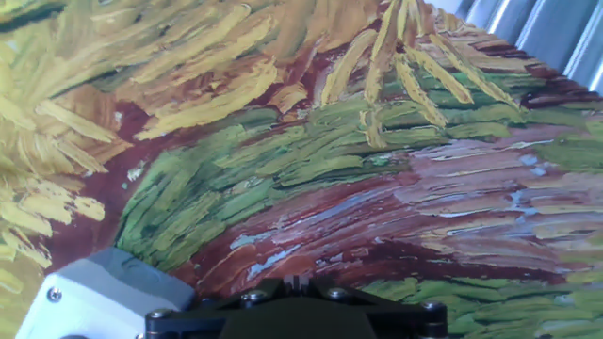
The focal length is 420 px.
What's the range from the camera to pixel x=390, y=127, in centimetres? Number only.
29.1

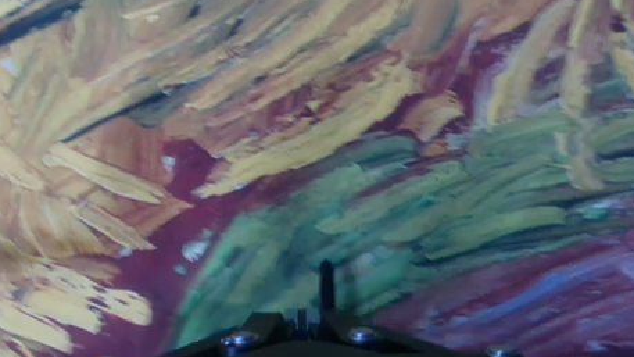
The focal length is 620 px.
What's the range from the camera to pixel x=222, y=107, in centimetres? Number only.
27.1

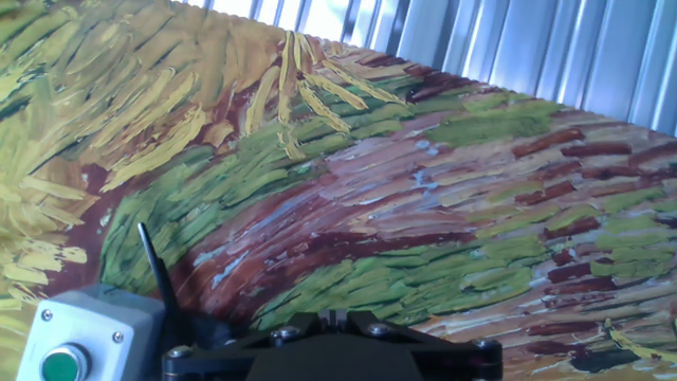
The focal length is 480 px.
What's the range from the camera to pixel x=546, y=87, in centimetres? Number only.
39.3

